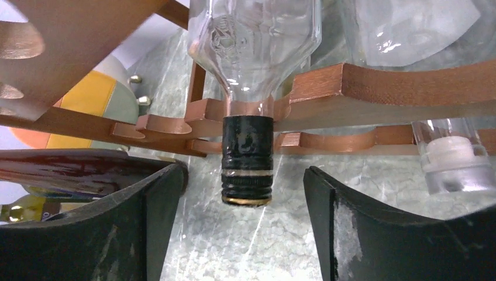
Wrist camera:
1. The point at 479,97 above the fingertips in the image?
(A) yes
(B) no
A
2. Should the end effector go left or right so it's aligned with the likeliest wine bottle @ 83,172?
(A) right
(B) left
B
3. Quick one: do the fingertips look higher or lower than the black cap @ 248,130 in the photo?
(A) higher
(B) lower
B
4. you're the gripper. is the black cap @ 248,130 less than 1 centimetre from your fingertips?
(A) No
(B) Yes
A
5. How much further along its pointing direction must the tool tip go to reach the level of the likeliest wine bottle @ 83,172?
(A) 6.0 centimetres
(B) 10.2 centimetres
B
